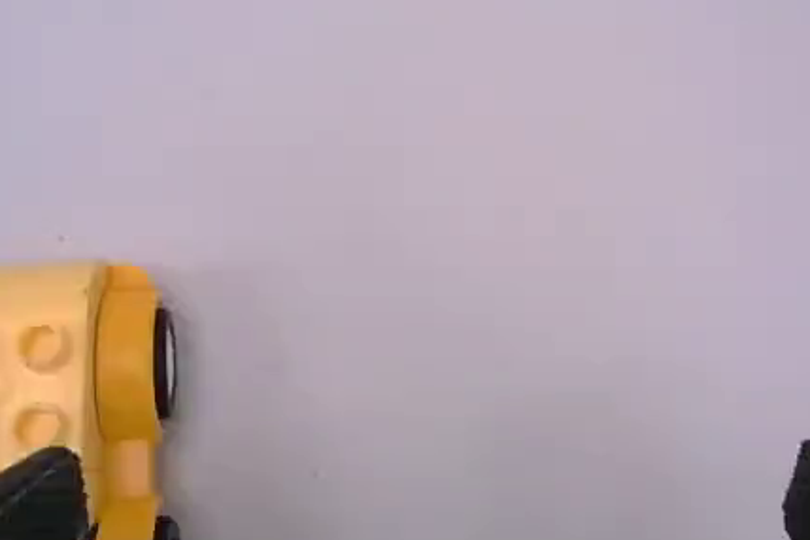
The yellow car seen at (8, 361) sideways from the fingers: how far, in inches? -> 3.4 in to the left
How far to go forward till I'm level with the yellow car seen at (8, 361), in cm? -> about 4.8 cm
